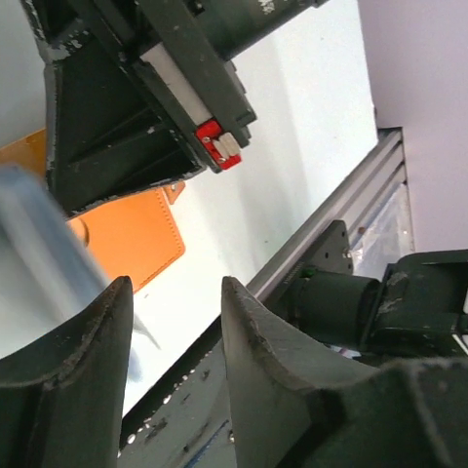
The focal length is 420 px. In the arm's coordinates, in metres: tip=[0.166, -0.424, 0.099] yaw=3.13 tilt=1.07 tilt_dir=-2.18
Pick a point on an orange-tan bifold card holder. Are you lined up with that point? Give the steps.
Orange-tan bifold card holder: at (128, 231)
Where the gripper would land if it went straight down: (51, 263)
Gap right in the image ~ 0.050 m
Gap up in the image ~ 0.014 m
Image right, in the arm's axes = (cos(yaw), sin(yaw)) = (cos(3.13), sin(3.13)) = (-1.000, 0.012)
Image up, in the arm's axes = (-sin(yaw), cos(yaw)) = (-0.012, -1.000)
Move = gap right * image right + gap up * image up = 0.050 * (-1.000, 0.012) + 0.014 * (-0.012, -1.000) = (-0.050, -0.013) m
Target = tip + move = (0.166, -0.424) + (-0.050, -0.013) = (0.116, -0.437) m
Distance to move = sqrt((-0.050)**2 + (-0.013)**2) = 0.052 m
Lined up (within 0.02 m)? 0.052 >= 0.02, so no
